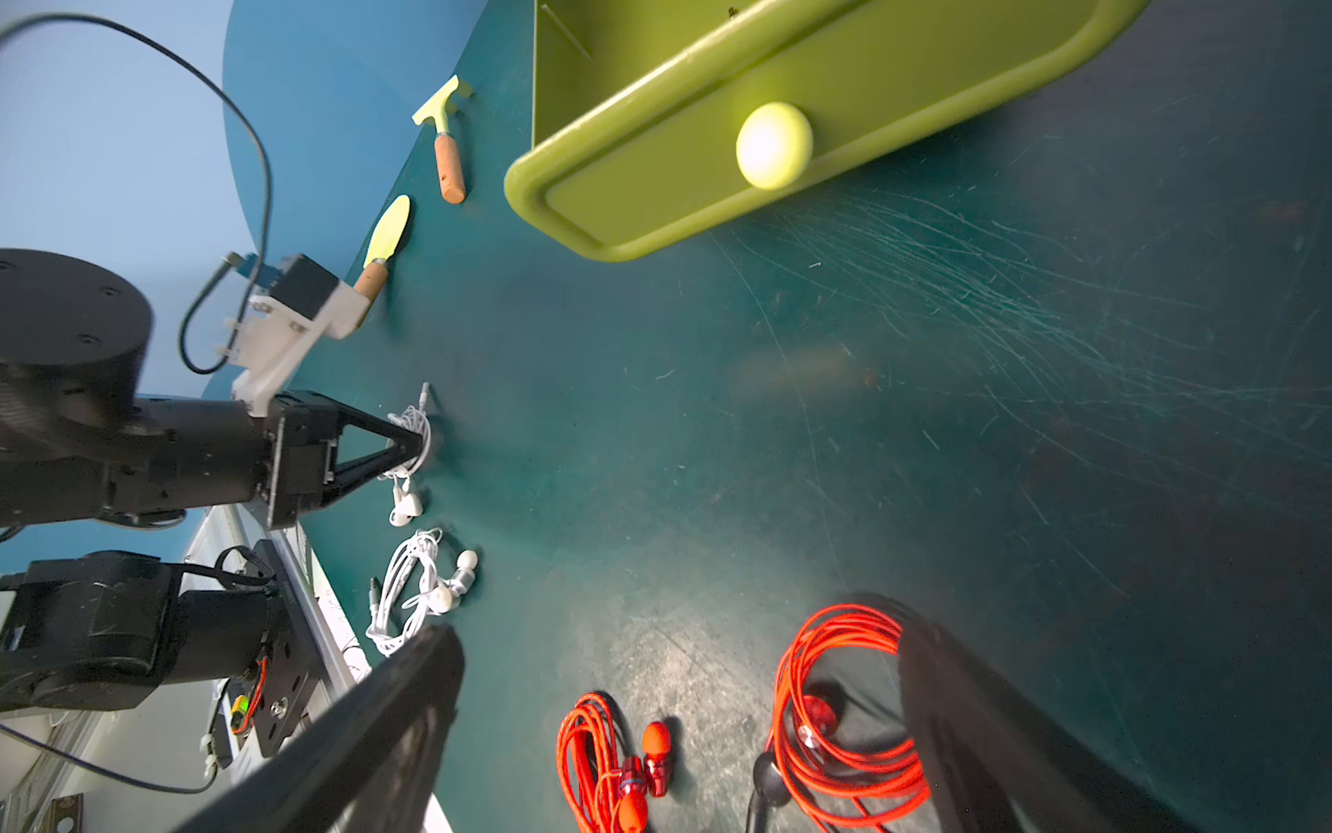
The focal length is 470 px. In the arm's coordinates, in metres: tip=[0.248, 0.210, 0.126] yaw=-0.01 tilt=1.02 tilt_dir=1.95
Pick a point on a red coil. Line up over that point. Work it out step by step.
Red coil: at (843, 693)
Spot straight below the gripper: (813, 652)
Error right in the picture: about 0.006 m
Error up in the picture: about -0.013 m
Picture right, in the arm's axes = (cos(yaw), sin(yaw)) = (cos(-0.01), sin(-0.01)) = (1.000, -0.010)
Picture up, in the arm's axes = (-sin(yaw), cos(yaw)) = (0.010, 1.000)
Move = error right * picture right + error up * picture up = 0.006 * (1.000, -0.010) + (-0.013) * (0.010, 1.000) = (0.006, -0.013) m
Target = tip + move = (0.248, 0.210) + (0.006, -0.013) = (0.254, 0.197) m
Length of the move = sqrt(0.006^2 + (-0.013)^2) = 0.014 m
Lined up before the move (within 0.02 m)? 0.014 < 0.02, so yes
